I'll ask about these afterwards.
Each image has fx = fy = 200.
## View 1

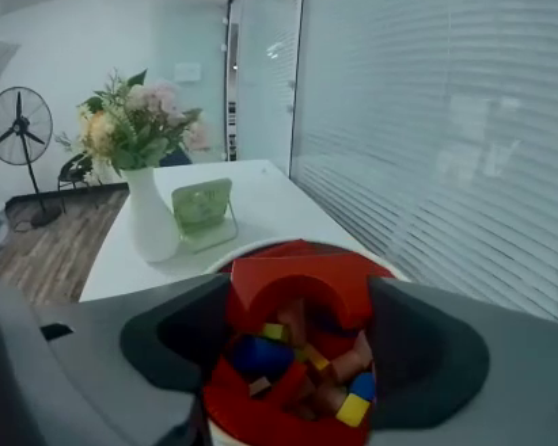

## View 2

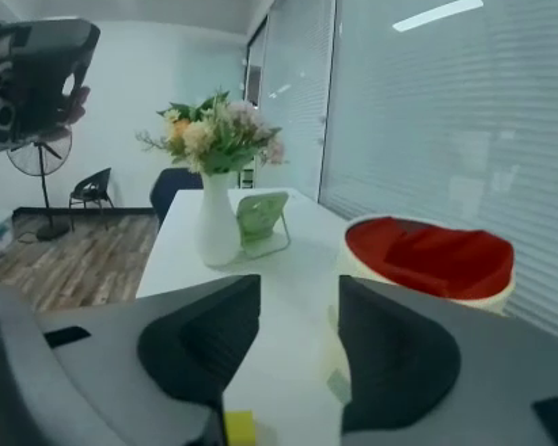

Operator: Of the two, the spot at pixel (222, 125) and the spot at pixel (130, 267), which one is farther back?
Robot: spot at pixel (130, 267)
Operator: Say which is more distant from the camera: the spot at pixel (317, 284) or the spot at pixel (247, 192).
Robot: spot at pixel (247, 192)
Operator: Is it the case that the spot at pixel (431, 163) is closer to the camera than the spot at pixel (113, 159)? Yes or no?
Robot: yes
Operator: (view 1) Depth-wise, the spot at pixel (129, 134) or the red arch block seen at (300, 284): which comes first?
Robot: red arch block seen at (300, 284)
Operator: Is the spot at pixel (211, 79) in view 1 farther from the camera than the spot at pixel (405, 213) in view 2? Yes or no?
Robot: yes
